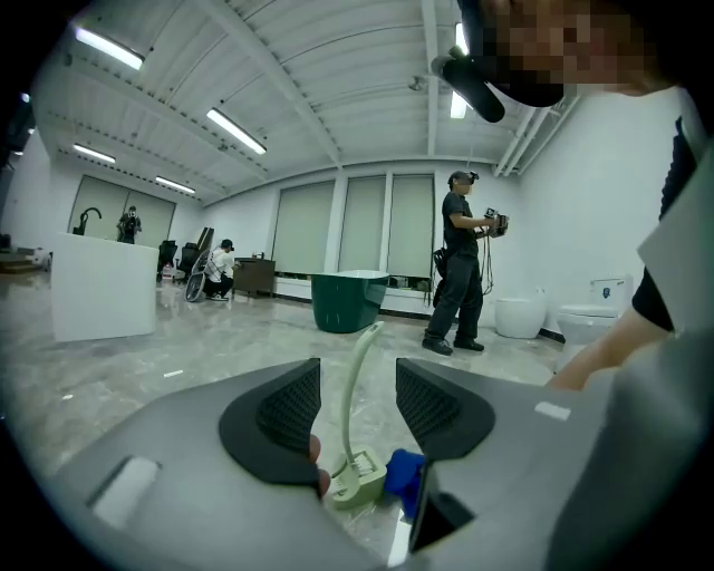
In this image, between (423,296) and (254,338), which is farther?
(423,296)

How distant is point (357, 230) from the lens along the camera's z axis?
9.528 feet

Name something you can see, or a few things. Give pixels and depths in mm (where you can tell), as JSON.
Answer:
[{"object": "dark green tub", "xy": [348, 300], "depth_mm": 1377}, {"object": "standing person", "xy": [457, 268], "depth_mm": 1158}, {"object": "brush", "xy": [355, 453]}, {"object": "white counter", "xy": [103, 289]}]

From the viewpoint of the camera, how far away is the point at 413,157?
93.91 inches

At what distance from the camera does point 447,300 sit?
1182 millimetres

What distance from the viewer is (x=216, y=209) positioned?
4017 mm

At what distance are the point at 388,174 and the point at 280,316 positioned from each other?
287.7cm

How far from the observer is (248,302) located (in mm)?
2252

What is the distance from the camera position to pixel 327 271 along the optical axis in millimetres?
2886

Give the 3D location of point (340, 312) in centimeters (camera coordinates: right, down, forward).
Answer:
(-17.8, 26.2, 138.5)

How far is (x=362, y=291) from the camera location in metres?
1.427

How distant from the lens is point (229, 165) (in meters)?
2.700

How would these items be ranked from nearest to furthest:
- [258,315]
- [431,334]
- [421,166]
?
1. [431,334]
2. [258,315]
3. [421,166]

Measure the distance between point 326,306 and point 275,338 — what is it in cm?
47.7

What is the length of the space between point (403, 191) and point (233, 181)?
4217mm

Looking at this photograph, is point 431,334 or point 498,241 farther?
point 498,241

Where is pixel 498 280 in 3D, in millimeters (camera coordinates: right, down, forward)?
(2036, -17, 2121)

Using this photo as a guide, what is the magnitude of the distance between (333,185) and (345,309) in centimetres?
277.0
